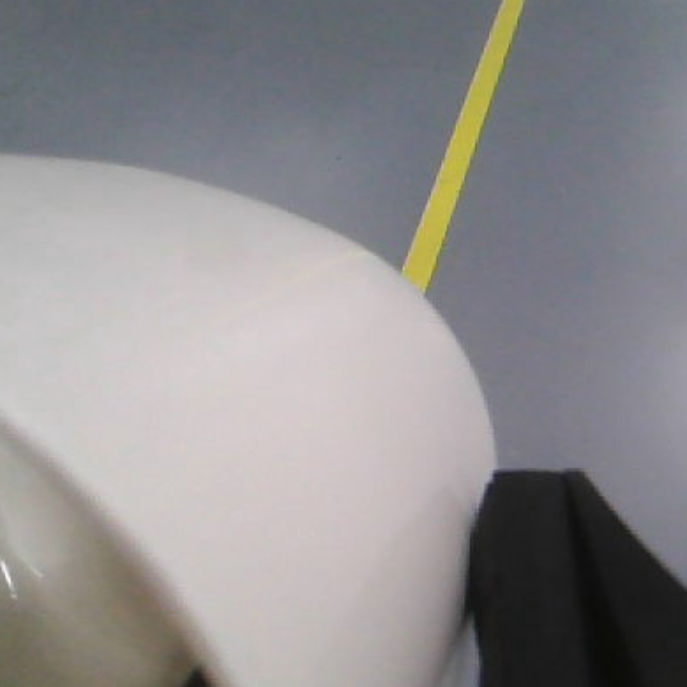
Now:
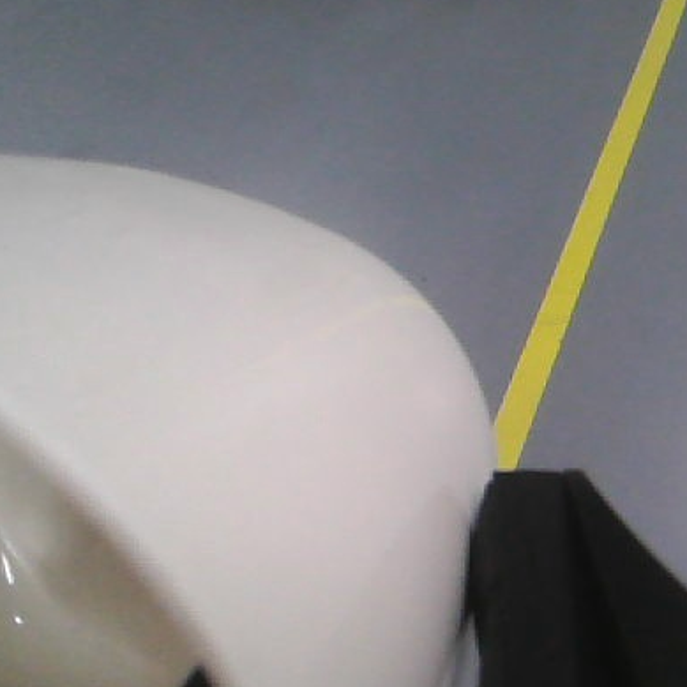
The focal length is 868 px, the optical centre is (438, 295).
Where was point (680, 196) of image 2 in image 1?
[575, 108]
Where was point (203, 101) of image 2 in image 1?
[127, 54]
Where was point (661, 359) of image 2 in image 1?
[566, 240]
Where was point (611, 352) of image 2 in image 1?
[523, 238]
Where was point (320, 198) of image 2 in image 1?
[248, 131]
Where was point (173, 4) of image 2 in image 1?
out of view
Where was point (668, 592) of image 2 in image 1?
on the gripper
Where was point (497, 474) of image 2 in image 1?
on the gripper
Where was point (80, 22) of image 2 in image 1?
out of view
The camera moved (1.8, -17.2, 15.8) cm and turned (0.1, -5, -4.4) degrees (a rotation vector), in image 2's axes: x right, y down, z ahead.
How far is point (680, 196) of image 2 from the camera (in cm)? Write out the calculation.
Match in image 1: (575, 108)
Lens distortion: small
Corrected for the turn = (575, 108) rotated by (-0.1, 5, 4.4) degrees = (668, 120)
Parallax in y = 120 - 196 = -76 px
Pixels from centre = 120 - 295 = -175 px
Depth = (focal length · move down - pixels from centre · move ahead) / parallax = (868 · (-17.2) - (-175) · 15.8) / (-76) = (-14929.6 - (-2765)) / (-76) = -12164.6 / (-76) = 160.1 cm
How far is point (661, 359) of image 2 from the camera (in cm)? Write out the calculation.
Match in image 1: (566, 240)
Lens distortion: small
Corrected for the turn = (566, 240) rotated by (-0.1, 5, 4.4) degrees = (648, 254)
Parallax in y = 254 - 359 = -105 px
Pixels from centre = 254 - 295 = -41 px
Depth = (focal length · move down - pixels from centre · move ahead) / parallax = (868 · (-17.2) - (-41) · 15.8) / (-105) = (-14929.6 - (-647.8)) / (-105) = -14281.8 / (-105) = 136.0 cm
